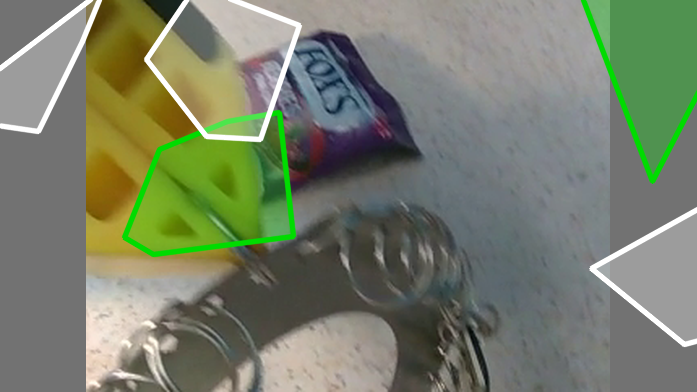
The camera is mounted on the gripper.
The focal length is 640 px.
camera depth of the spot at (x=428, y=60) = 452 millimetres
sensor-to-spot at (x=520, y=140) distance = 390 millimetres
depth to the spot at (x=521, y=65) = 435 millimetres
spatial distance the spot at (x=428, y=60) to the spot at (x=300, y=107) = 109 millimetres
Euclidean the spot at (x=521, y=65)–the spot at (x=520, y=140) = 68 millimetres
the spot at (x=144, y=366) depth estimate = 123 millimetres
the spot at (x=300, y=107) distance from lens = 390 millimetres
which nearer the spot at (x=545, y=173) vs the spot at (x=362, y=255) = the spot at (x=362, y=255)
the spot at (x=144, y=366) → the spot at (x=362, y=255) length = 53 millimetres
